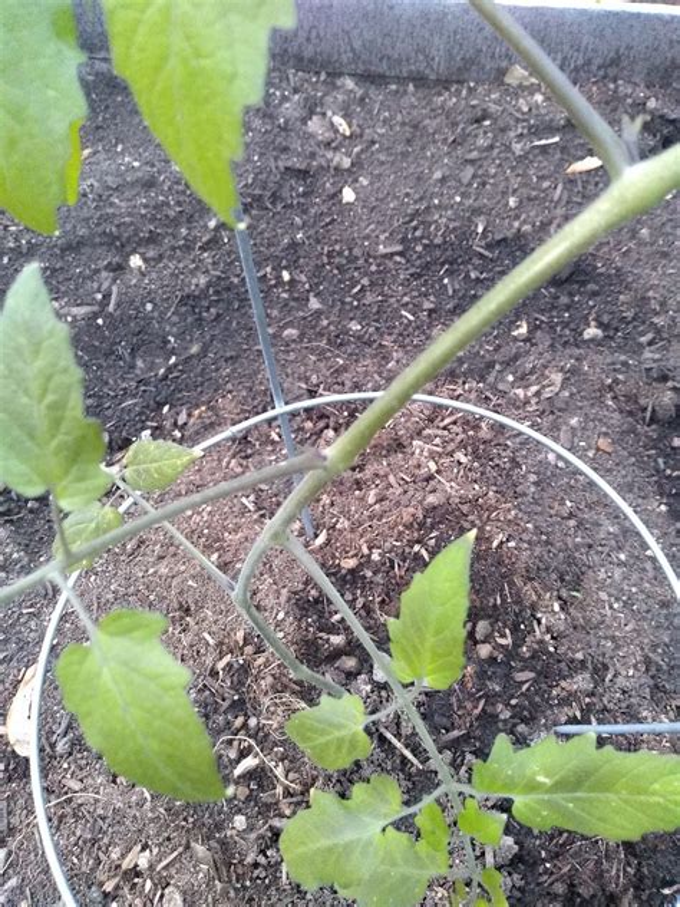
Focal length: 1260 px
the green leaf at (x=139, y=708) - width: 4 cm.
3D dist the plant stem at (x=388, y=676) to the metal stake at (x=266, y=346): 20 cm.
